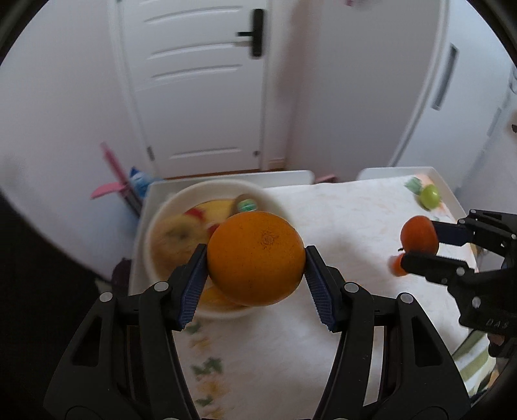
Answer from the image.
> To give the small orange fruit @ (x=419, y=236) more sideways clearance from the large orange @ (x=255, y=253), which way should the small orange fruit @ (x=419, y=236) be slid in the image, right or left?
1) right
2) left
1) right
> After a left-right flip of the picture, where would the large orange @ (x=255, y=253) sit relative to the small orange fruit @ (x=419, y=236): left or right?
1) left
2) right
2) right
